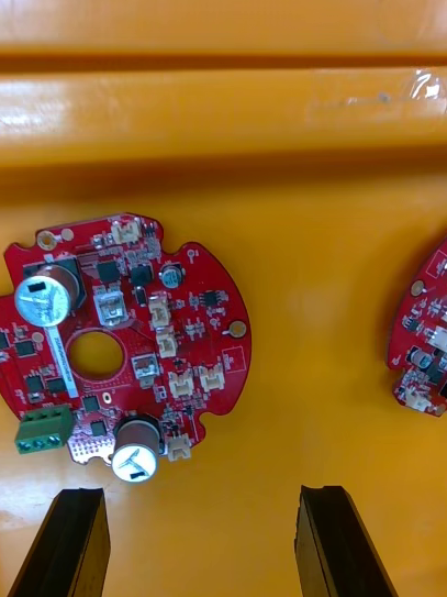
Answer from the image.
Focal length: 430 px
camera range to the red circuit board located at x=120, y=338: 14.7 centimetres
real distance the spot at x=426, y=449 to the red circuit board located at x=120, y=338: 16.4 centimetres
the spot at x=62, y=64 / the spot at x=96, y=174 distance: 3.3 centimetres
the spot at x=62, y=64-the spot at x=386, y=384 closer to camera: the spot at x=62, y=64
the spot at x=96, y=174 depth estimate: 13.8 centimetres
